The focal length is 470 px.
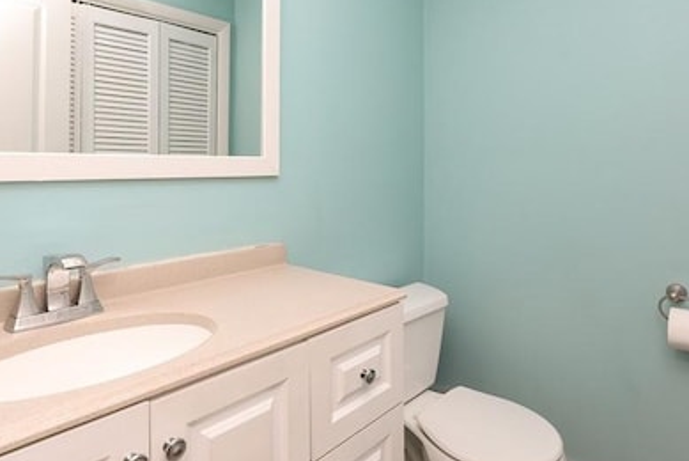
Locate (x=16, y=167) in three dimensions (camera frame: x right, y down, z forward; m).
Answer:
(-0.66, -0.14, 0.99)

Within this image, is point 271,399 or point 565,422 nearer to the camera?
point 271,399

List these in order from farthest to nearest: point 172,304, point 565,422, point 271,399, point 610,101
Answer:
point 565,422
point 610,101
point 172,304
point 271,399

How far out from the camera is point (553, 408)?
1.73m

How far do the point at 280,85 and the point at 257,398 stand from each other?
917 mm

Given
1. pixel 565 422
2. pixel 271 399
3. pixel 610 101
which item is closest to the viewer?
pixel 271 399

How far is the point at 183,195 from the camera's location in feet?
4.12

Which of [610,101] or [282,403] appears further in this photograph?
[610,101]

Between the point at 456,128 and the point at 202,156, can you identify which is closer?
the point at 202,156

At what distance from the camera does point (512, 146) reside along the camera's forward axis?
1.71m

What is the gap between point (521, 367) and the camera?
1798 mm

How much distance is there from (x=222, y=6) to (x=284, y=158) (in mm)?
473

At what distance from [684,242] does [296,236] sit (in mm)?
1209

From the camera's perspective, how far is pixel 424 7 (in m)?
1.91

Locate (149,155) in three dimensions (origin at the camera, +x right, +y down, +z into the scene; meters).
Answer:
(-0.47, -0.19, 1.18)

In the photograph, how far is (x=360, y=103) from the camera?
66.2 inches

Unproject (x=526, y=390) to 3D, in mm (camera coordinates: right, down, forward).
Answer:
(699, 596, 1798)

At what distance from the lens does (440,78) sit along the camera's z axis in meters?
1.90

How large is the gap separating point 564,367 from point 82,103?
1695 mm

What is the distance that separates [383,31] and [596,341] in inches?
53.9

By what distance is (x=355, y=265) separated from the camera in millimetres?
1742

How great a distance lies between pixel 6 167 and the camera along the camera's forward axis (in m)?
0.98

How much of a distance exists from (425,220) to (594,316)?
2.49 ft
